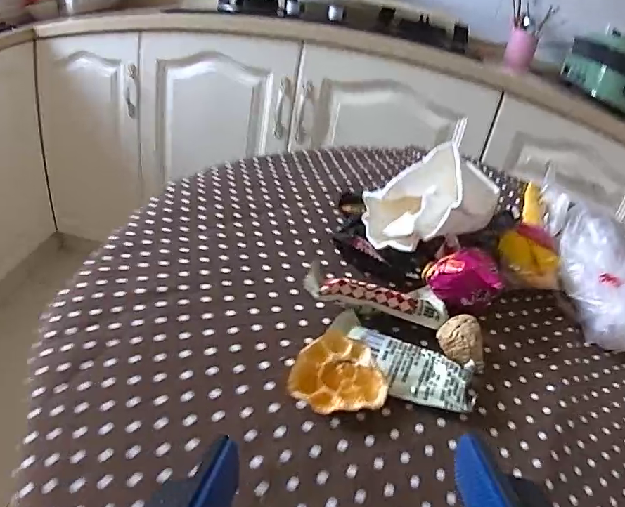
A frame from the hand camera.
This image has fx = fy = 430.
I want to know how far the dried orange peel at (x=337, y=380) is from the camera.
178 mm
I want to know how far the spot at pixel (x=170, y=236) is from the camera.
265 mm
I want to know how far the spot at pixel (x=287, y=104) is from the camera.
904 mm
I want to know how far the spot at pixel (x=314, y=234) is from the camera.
286 mm
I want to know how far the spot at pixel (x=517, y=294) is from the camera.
265 mm
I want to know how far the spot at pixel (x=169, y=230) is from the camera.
271 mm
